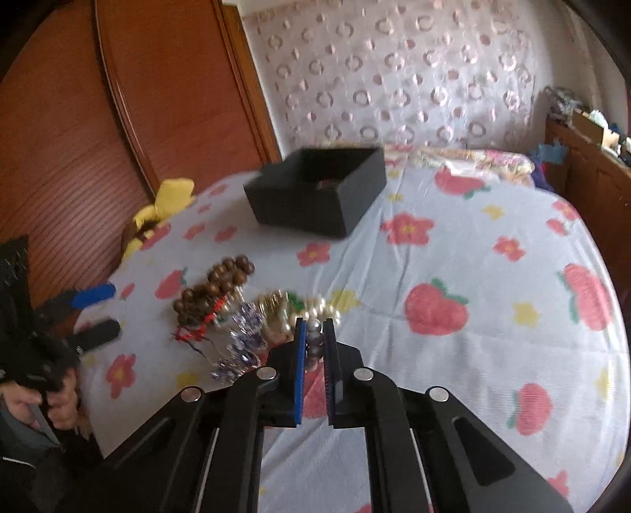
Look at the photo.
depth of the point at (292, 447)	0.112 metres.
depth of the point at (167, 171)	0.796 metres.
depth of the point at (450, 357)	0.130 metres.
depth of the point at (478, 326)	0.138 metres.
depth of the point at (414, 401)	0.069 metres.
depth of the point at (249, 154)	1.212 metres.
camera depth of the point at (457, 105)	1.325 metres.
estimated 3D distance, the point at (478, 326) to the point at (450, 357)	0.033 metres.
